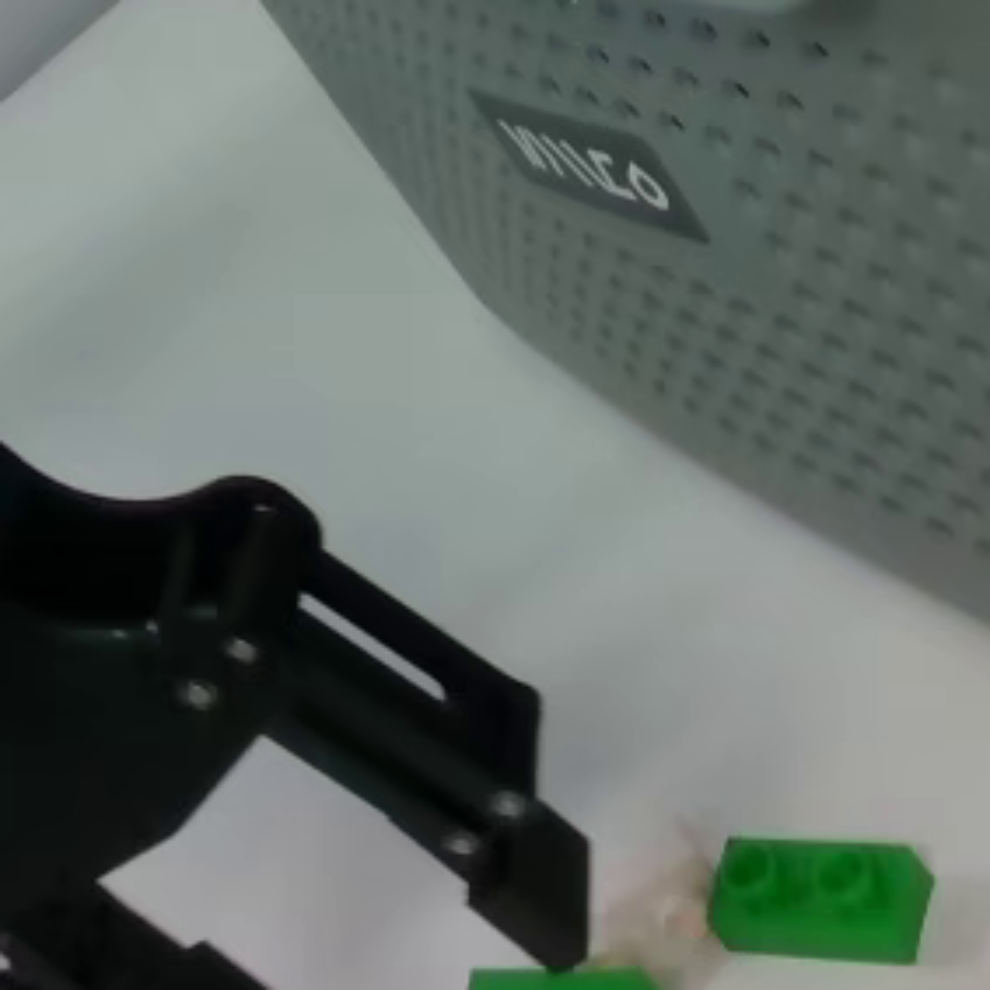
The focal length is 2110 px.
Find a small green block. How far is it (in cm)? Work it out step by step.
Position in the image: (788, 900)
Opposite edges: (713, 893), (925, 906)
Size in the image = √((925 - 713)² + (906 - 893)²) = 212 px
Physical size ≈ 3.2 cm
Distance from the camera = focal length × physical size / size in the image = 2110 × 3.2 / 212 = 31.8 cm
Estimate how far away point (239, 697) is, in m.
0.29
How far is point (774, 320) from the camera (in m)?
0.32
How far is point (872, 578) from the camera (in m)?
0.38
